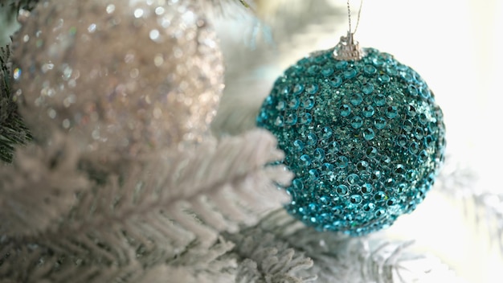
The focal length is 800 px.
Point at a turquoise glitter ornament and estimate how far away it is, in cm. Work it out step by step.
Location: (355, 138)
Endpoints: (328, 50), (381, 228)
Span in the image = √((381 − 328)² + (228 − 50)²) = 186 px
True span ≈ 7.8 cm
Distance from the camera = focal length × true span / span in the image = 800 × 7.8 / 186 = 33.5 cm
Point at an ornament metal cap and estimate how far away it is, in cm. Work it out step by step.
Location: (348, 49)
Endpoints: (335, 47), (362, 51)
Span in the image = √((362 − 335)² + (51 − 47)²) = 27 px
True span ≈ 1.2 cm
Distance from the camera = focal length × true span / span in the image = 800 × 1.2 / 27 = 35.6 cm
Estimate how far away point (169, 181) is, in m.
0.25
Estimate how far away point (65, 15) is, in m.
0.28
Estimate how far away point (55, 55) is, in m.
0.28
